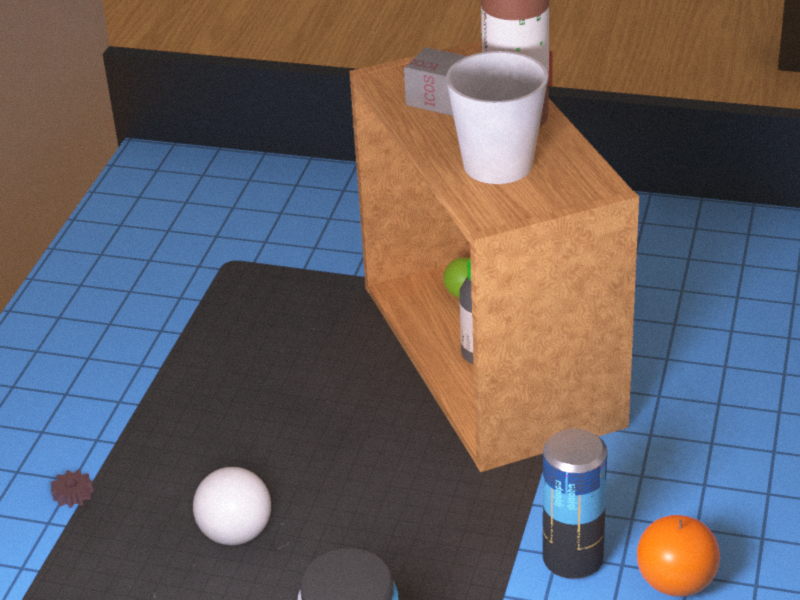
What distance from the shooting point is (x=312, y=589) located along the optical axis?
52.55 inches

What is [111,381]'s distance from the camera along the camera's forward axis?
1.74 meters

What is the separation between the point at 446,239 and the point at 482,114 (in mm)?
382

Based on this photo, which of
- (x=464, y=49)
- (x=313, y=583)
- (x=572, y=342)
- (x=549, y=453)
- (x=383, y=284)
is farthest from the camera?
(x=383, y=284)

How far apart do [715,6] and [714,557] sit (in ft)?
8.45

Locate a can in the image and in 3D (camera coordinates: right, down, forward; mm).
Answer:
[574,503], at (145, 169, 1436)

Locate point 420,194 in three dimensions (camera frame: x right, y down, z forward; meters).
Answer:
(0.021, -0.109, 1.785)

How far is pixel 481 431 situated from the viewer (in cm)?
157.9

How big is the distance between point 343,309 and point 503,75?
38.7 centimetres

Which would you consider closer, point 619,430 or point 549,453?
point 549,453

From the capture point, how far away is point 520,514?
5.124 feet

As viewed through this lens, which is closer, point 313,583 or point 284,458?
point 313,583

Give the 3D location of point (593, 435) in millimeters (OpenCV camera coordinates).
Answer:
(161, 113, 1443)

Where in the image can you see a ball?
(232, 506)

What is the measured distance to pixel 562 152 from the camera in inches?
60.98

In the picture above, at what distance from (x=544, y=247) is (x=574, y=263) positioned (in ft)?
0.13

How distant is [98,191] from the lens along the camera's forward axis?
2.02m

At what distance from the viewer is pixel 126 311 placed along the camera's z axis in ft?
6.00

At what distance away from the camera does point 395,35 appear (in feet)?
12.46
